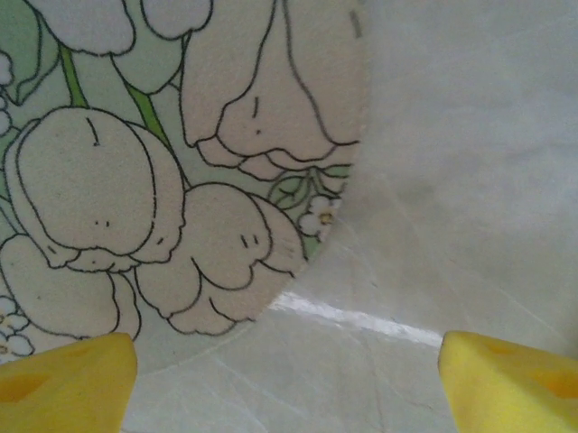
Query: Compare the depth of the spot at pixel (31, 295) and the spot at pixel (350, 41); which is closer to the camera?
Result: The spot at pixel (350, 41)
Query: Report the depth value at the spot at pixel (277, 13).
Result: About 7.8 cm
Query: Range to the spot at pixel (138, 166)?
Result: About 9.1 cm
Query: Please report the distance between the lens and the spot at pixel (337, 280).
Result: About 10.3 cm
